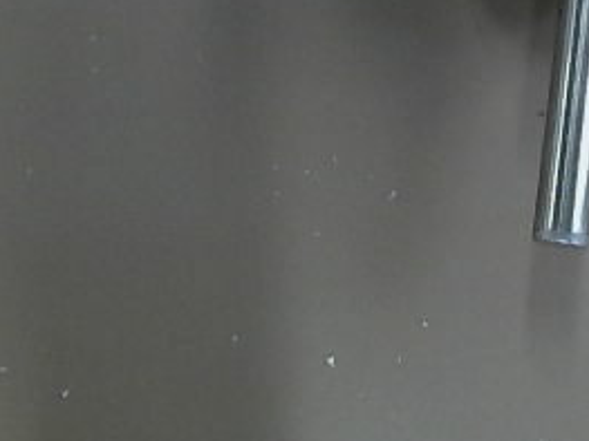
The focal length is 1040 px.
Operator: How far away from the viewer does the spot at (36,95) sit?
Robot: Roughly 402 mm from the viewpoint.
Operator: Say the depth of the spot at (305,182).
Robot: Roughly 392 mm.
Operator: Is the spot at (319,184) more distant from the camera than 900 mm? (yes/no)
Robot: no
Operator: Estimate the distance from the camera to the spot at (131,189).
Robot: Roughly 399 mm from the viewpoint.
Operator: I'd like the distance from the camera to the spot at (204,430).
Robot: Maybe 397 mm.
